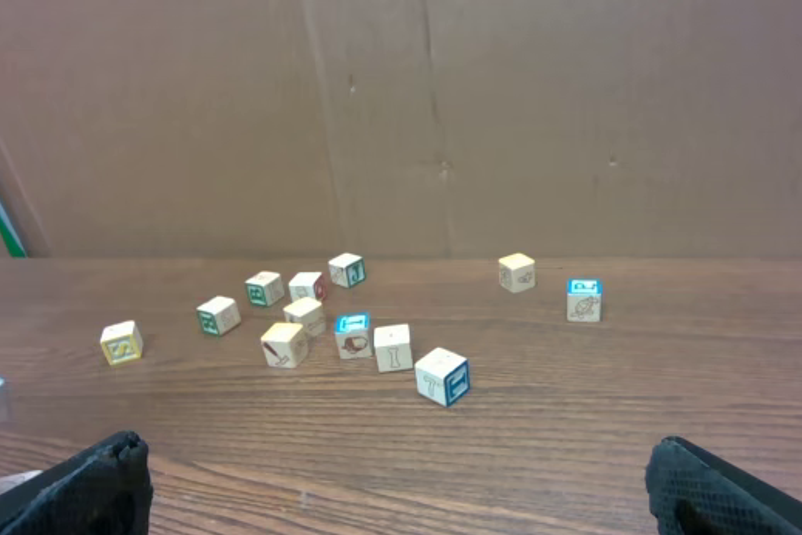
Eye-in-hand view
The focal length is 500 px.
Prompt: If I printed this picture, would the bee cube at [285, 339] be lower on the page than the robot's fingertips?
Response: No.

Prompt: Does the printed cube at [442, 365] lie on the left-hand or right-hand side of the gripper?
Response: Right, that's it.

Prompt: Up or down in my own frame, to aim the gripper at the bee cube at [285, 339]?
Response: In the tool frame, the vertical direction toward the bee cube at [285, 339] is down.

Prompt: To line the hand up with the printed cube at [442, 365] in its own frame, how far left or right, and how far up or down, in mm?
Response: It's 24 millimeters to the right and 154 millimeters down in the gripper's frame.

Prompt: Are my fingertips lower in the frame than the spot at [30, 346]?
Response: Yes.

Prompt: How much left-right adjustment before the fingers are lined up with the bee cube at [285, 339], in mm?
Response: Roughly 116 millimeters to the left.

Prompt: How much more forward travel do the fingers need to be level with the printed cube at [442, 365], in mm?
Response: Still 255 millimeters.

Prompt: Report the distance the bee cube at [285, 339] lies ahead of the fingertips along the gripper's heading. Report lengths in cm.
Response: I'd say 32.1 centimeters.

